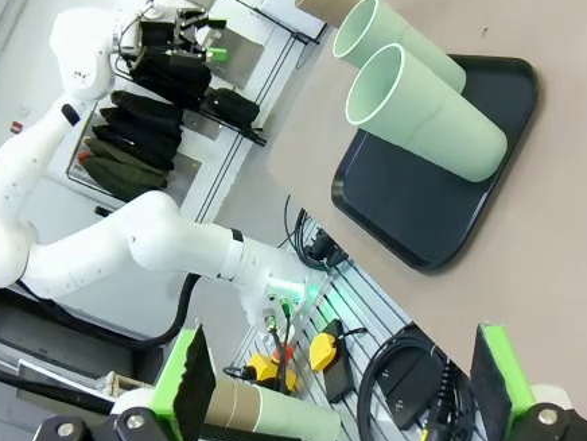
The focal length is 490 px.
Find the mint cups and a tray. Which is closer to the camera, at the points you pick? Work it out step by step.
Mint cups: pixel (428, 126), depth ≈ 44.2 cm
Tray: pixel (435, 215), depth ≈ 55.5 cm
Comparison: 44.2 < 55.5
Closer: mint cups
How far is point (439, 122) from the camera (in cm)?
44.3
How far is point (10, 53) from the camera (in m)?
3.431
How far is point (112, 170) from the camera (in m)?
3.727
